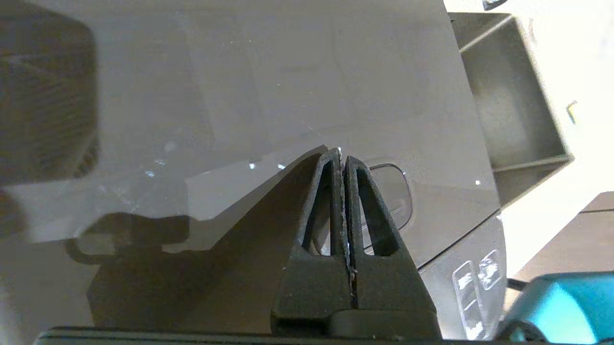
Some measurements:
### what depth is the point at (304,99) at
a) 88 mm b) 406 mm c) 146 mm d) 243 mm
c

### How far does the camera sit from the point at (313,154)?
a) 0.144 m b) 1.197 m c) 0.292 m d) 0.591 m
a

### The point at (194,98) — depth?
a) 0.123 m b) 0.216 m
a

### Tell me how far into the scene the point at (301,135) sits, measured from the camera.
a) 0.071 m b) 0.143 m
b

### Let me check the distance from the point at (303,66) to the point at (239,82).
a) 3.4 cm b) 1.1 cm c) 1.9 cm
a

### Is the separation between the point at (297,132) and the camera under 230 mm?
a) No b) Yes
b

